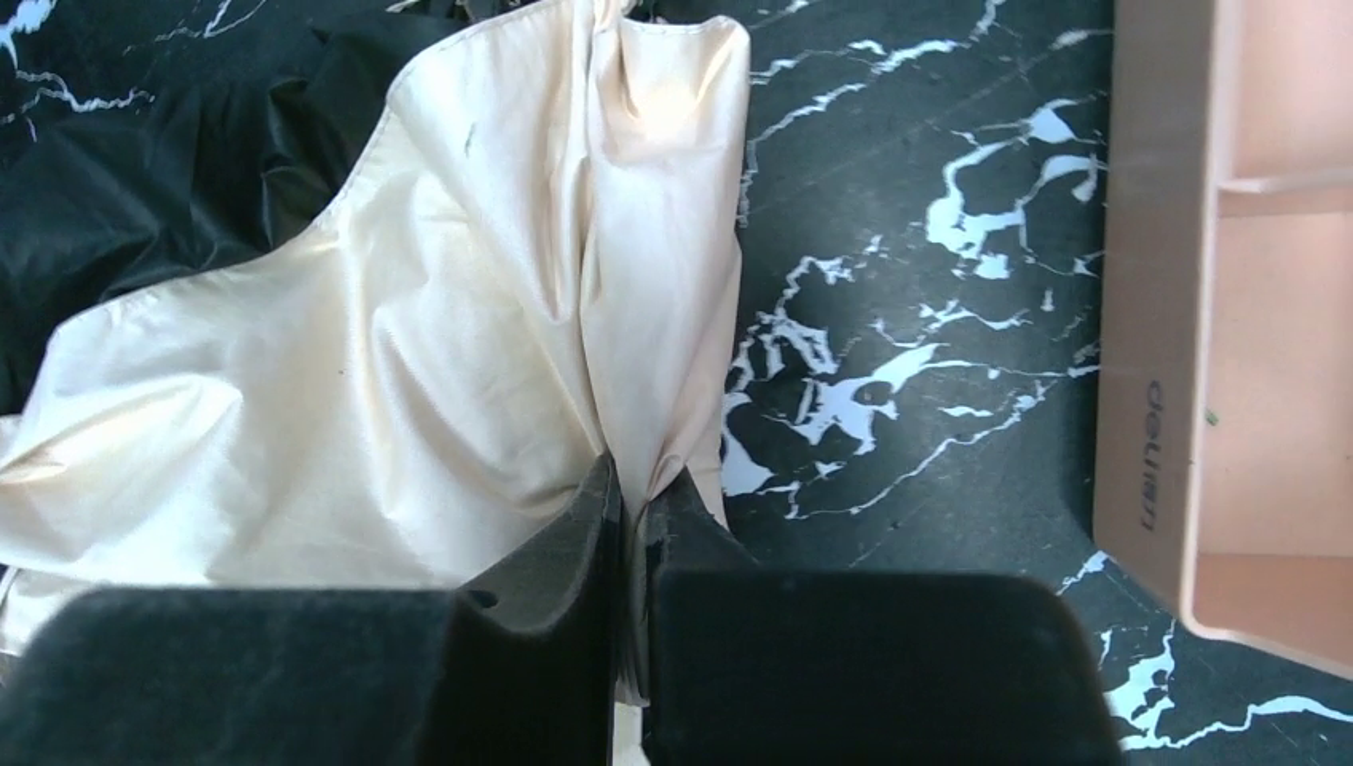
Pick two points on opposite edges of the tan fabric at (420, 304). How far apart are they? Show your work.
True size ≈ 14.6 cm
Edges: (45, 362), (739, 256)
Size in pixels = √((739 - 45)² + (362 - 256)²) = 702 px
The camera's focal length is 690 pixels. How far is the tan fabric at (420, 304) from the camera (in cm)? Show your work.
Depth = focal length · true size / size in pixels = 690 · 14.6 / 702 = 14.4 cm
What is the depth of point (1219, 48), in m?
0.116
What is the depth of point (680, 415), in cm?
12.7
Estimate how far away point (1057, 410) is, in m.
0.168
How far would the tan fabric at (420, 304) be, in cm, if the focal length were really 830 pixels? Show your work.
Depth = focal length · true size / size in pixels = 830 · 14.6 / 702 = 17.3 cm
